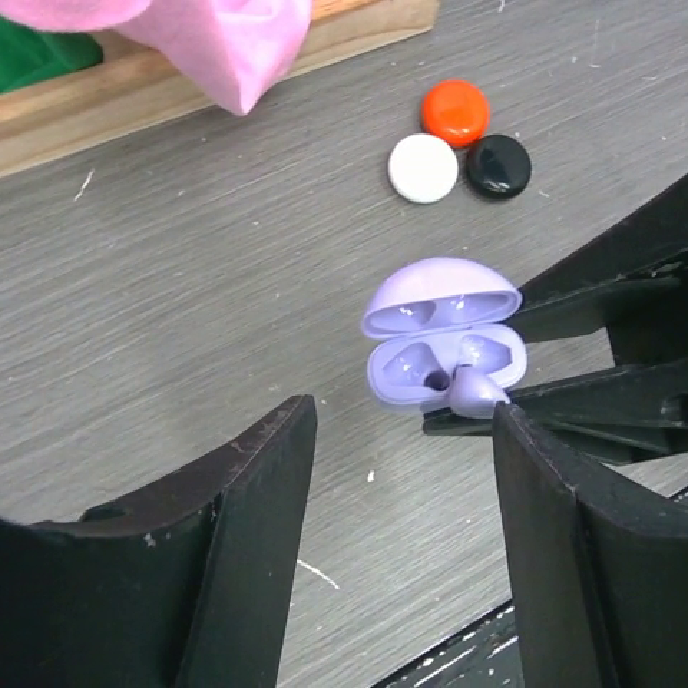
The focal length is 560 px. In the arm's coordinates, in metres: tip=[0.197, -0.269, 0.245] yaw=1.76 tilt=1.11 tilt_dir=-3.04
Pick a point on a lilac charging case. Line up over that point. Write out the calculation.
Lilac charging case: at (436, 311)
Going straight down, the gripper lands at: (391, 416)
Error right in the image ≈ 0.011 m
Error up in the image ≈ 0.030 m
Image right, in the arm's axes = (cos(yaw), sin(yaw)) = (cos(1.76), sin(1.76)) = (-0.188, 0.982)
Image up, in the arm's axes = (-sin(yaw), cos(yaw)) = (-0.982, -0.188)
Move = error right · image right + error up · image up = 0.011 · (-0.188, 0.982) + 0.030 · (-0.982, -0.188) = (-0.032, 0.005) m
Target = tip + move = (0.197, -0.269) + (-0.032, 0.005) = (0.165, -0.264) m
Length of the move = √((-0.032)² + 0.005²) = 0.032 m
Already lined up (within 0.02 m)? 0.032 ≥ 0.02, so no
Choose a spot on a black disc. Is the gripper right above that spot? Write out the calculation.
Black disc: at (498, 165)
Going straight down, the gripper lands at: (391, 416)
Error right in the image ≈ 0.102 m
Error up in the image ≈ 0.197 m
Image right, in the arm's axes = (cos(yaw), sin(yaw)) = (cos(1.76), sin(1.76)) = (-0.188, 0.982)
Image up, in the arm's axes = (-sin(yaw), cos(yaw)) = (-0.982, -0.188)
Move = error right · image right + error up · image up = 0.102 · (-0.188, 0.982) + 0.197 · (-0.982, -0.188) = (-0.213, 0.063) m
Target = tip + move = (0.197, -0.269) + (-0.213, 0.063) = (-0.016, -0.206) m
Length of the move = √((-0.213)² + 0.063²) = 0.222 m
Lined up (within 0.02 m)? 0.222 ≥ 0.02, so no
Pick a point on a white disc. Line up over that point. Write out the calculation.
White disc: at (424, 161)
Going straight down, the gripper lands at: (391, 416)
Error right in the image ≈ 0.049 m
Error up in the image ≈ 0.195 m
Image right, in the arm's axes = (cos(yaw), sin(yaw)) = (cos(1.76), sin(1.76)) = (-0.188, 0.982)
Image up, in the arm's axes = (-sin(yaw), cos(yaw)) = (-0.982, -0.188)
Move = error right · image right + error up · image up = 0.049 · (-0.188, 0.982) + 0.195 · (-0.982, -0.188) = (-0.201, 0.011) m
Target = tip + move = (0.197, -0.269) + (-0.201, 0.011) = (-0.004, -0.258) m
Length of the move = √((-0.201)² + 0.011²) = 0.201 m
Already lined up (within 0.02 m)? 0.201 ≥ 0.02, so no
